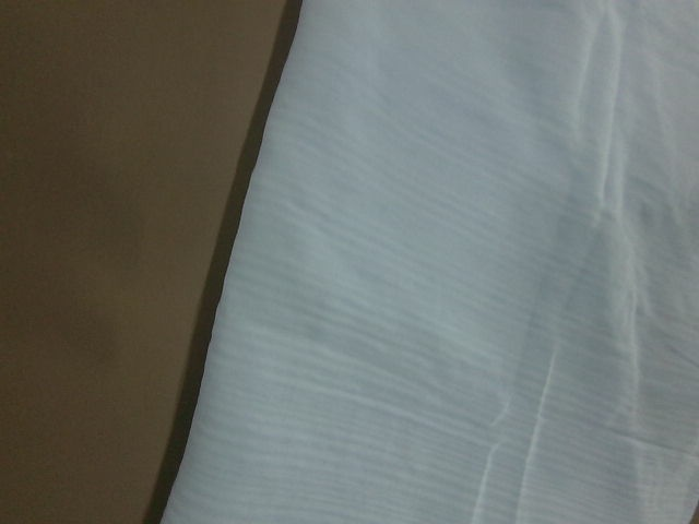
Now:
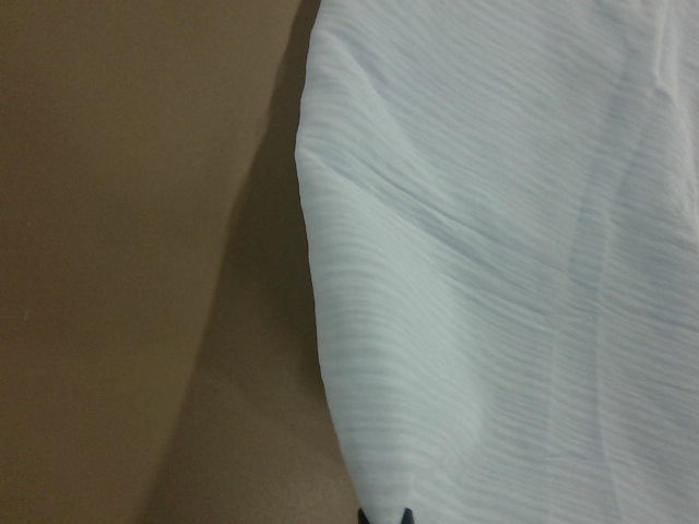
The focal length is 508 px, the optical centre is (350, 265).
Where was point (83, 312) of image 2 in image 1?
[26, 426]
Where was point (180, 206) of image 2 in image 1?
[136, 304]
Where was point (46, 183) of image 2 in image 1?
out of view
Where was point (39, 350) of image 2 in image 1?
out of view
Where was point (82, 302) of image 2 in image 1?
[24, 416]
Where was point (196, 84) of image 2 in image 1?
[153, 168]
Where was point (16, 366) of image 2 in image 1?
out of view
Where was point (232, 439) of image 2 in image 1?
out of view
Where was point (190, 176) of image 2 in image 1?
[147, 270]
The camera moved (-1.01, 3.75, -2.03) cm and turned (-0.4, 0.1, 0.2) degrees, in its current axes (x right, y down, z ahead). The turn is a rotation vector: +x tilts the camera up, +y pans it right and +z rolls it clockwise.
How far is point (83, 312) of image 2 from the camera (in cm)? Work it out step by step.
In image 1: (26, 426)
Lens distortion: small
With the camera's turn undone = (26, 426) rotated by (0.4, -0.1, -0.2) degrees = (26, 423)
Disparity in y = 423 - 312 = 111 px
Pixels from centre = 423 - 265 = 158 px
Depth = (focal length * move down - pixels from centre * move ahead) / disparity = (508 * 3.75 - 158 * (-2.03)) / 111 = (1905 - (-320.74)) / 111 = 2225.74 / 111 = 20.1 cm
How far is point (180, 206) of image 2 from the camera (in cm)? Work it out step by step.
In image 1: (136, 304)
Lens distortion: small
With the camera's turn undone = (136, 304) rotated by (0.4, -0.1, -0.2) degrees = (135, 301)
Disparity in y = 301 - 206 = 95 px
Pixels from centre = 301 - 265 = 36 px
Depth = (focal length * move down - pixels from centre * move ahead) / disparity = (508 * 3.75 - 36 * (-2.03)) / 95 = (1905 - (-73.08)) / 95 = 1978.08 / 95 = 20.8 cm
